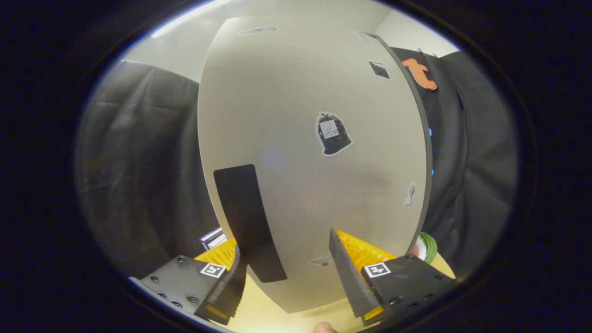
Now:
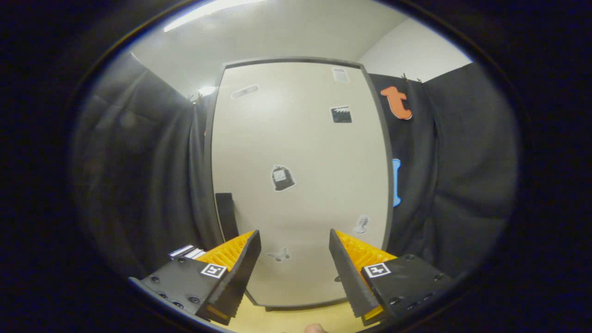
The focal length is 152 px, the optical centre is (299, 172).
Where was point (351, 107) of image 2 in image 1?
[384, 65]
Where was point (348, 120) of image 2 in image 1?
[386, 76]
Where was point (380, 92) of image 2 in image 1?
[401, 62]
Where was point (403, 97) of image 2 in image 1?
[424, 69]
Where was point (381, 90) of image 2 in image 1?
[402, 61]
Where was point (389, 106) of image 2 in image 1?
[413, 76]
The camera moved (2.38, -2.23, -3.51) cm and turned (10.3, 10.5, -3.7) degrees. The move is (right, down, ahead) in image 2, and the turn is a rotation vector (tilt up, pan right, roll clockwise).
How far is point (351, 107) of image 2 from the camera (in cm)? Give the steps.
In image 1: (384, 65)
Lens distortion: too large to triangulate
Depth by eye ≈ 28.5 cm
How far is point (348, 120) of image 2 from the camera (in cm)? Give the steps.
In image 1: (386, 76)
Lens distortion: too large to triangulate
Depth by eye ≈ 28.3 cm
